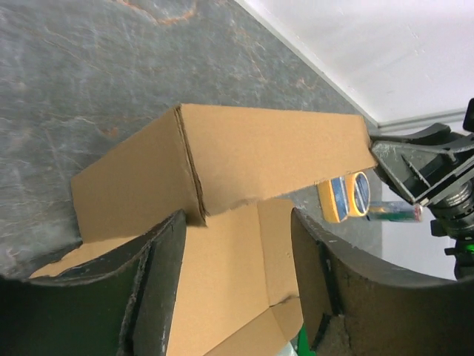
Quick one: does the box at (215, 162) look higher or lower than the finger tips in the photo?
In the photo, the box at (215, 162) appears higher than the finger tips.

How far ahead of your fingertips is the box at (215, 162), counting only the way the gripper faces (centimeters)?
Roughly 2.4 centimeters ahead of the tips.

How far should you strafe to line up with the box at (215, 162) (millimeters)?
11 millimeters left or so.

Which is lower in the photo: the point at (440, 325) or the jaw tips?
The point at (440, 325) is lower in the photo.

